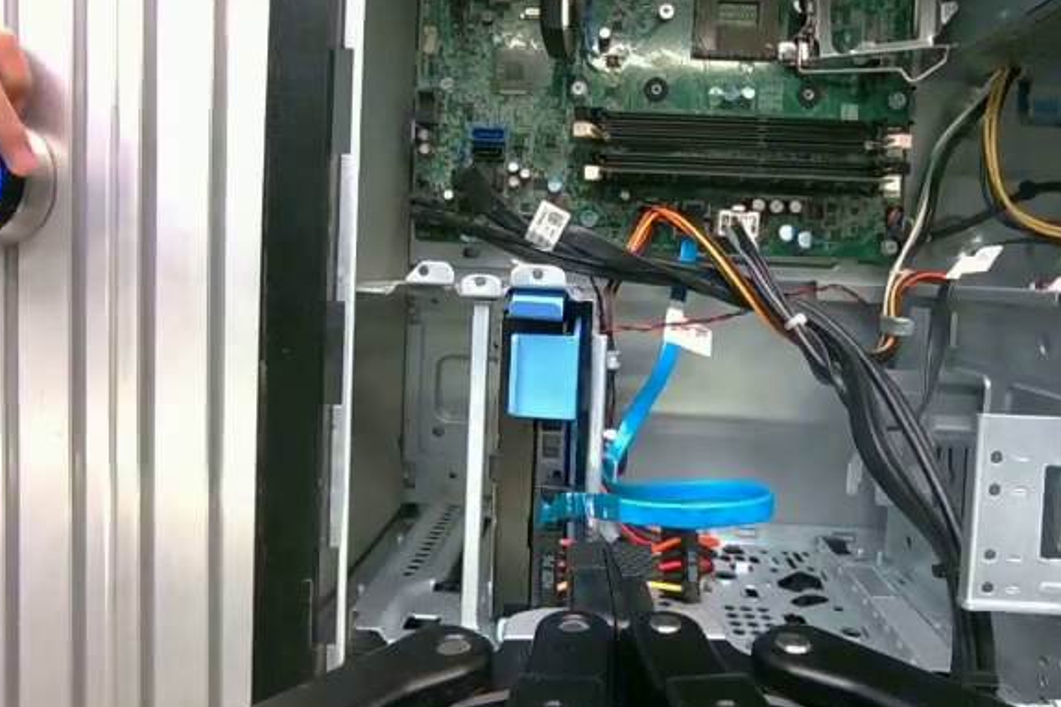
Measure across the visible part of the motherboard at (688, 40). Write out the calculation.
Actual size ≈ 22.1 cm
Edges: (422, 25), (879, 52)
Size in the image = √((879 − 422)² + (52 − 25)²) = 458 px
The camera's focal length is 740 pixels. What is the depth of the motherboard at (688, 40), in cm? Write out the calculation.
Distance from the camera = focal length × actual size ÷ size in the image = 740 × 22.1 ÷ 458 = 35.7 cm
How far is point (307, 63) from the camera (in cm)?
21.4
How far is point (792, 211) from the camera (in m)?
0.353
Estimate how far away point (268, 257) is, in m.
0.217
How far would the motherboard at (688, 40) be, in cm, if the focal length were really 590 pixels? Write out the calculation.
Distance from the camera = focal length × actual size ÷ size in the image = 590 × 22.1 ÷ 458 = 28.5 cm
